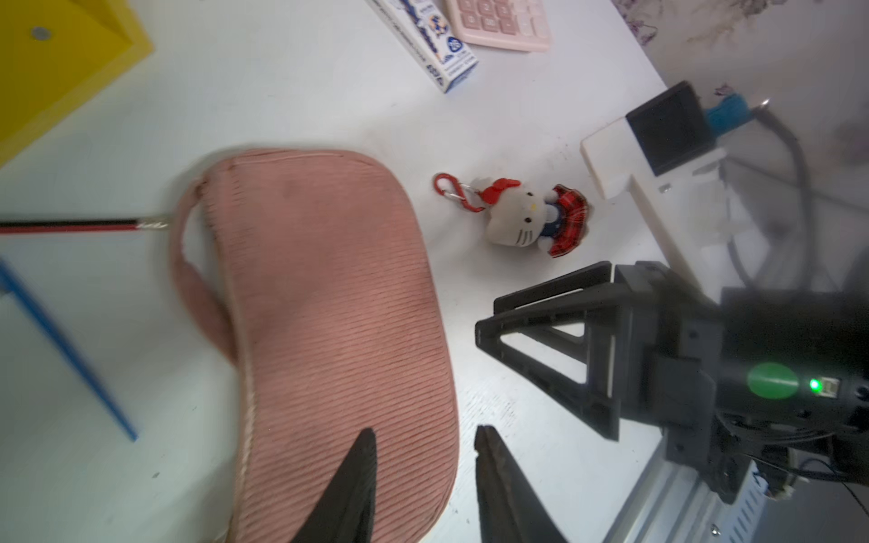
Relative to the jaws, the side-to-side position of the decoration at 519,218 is 7.9 cm to the right.
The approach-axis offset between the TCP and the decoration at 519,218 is 19.1 cm.
